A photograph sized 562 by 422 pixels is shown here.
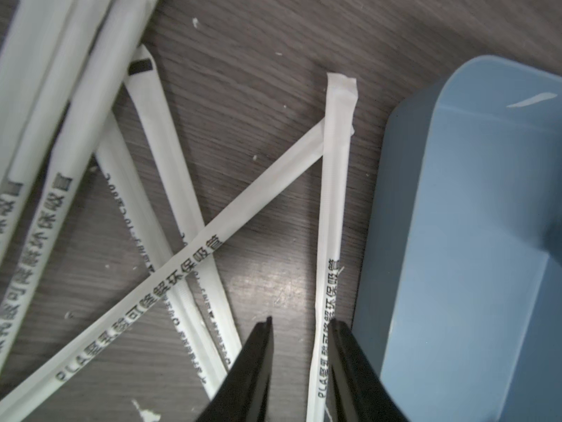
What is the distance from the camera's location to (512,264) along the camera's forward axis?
0.167 meters

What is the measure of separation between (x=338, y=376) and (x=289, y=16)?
137 mm

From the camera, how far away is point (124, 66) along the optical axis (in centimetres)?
9.3

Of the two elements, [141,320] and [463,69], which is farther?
[141,320]

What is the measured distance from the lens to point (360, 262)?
0.145 meters

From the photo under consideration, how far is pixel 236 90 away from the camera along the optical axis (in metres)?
0.111

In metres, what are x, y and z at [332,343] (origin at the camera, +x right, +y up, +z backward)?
(0.018, -0.042, -0.080)

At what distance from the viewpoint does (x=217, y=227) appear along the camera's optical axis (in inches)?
4.73

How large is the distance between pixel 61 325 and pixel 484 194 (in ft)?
0.806

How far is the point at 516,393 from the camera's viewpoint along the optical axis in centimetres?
19.5

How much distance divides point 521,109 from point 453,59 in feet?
0.159

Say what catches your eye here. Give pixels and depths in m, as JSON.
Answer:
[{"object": "loose straw", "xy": [329, 219], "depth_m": 0.126}]

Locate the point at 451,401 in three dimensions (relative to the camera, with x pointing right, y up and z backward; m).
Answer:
(0.135, -0.141, -0.182)

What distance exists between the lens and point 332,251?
132 mm

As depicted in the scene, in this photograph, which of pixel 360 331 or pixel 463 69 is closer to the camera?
pixel 463 69

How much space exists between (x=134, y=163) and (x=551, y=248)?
29.0cm

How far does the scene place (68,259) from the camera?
0.367 feet

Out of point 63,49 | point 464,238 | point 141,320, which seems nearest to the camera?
point 63,49
